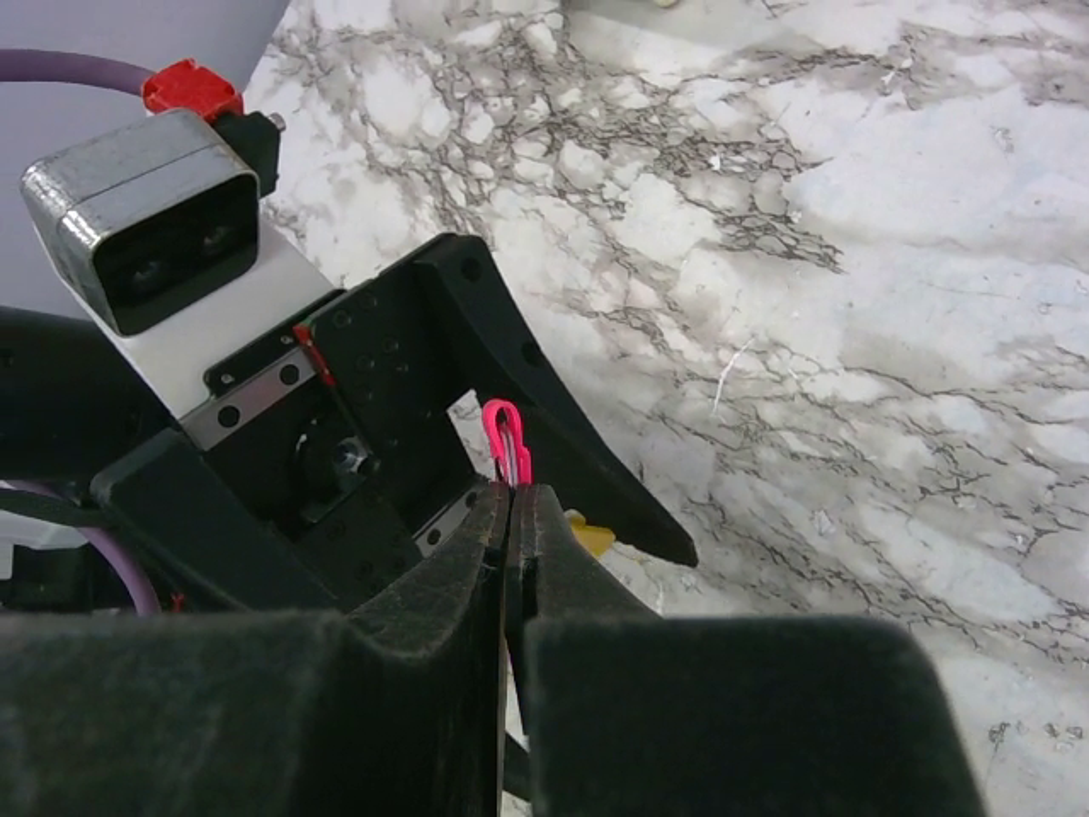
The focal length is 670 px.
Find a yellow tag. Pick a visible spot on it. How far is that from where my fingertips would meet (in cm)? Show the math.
Where the fingertips would meet: pixel (516, 494), depth ≈ 14.9 cm
Yellow tag: pixel (599, 535), depth ≈ 21.9 cm
Forward = object depth - fingertip depth = 21.9 - 14.9 = 7.0 cm
Right of the fingertips ≈ 2.4 cm
Down from the fingertips ≈ 2.2 cm
Straight-line distance = sqrt(forward^2 + right^2 + down^2) = sqrt(7.0^2 + 2.4^2 + 2.2^2) = 7.7 cm
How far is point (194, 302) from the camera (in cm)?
17.7
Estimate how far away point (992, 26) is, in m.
0.295
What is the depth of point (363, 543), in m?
0.206
